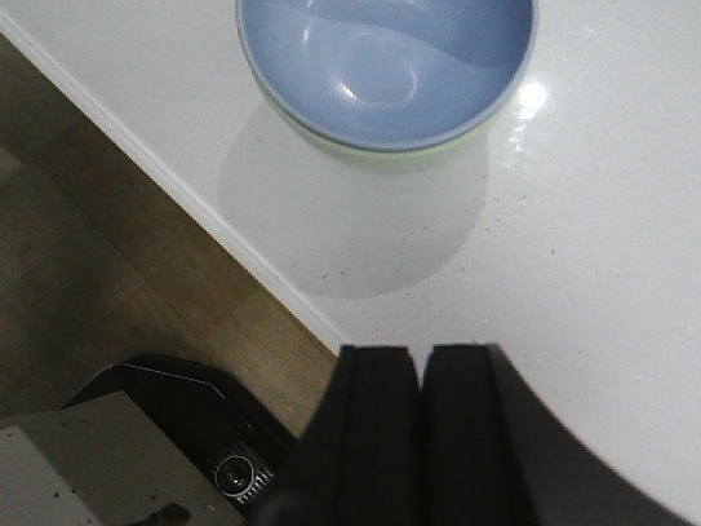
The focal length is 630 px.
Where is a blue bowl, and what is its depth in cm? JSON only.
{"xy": [385, 35], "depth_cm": 34.1}
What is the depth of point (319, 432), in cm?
8.5
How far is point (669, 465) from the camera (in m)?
0.289
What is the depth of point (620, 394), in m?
0.300
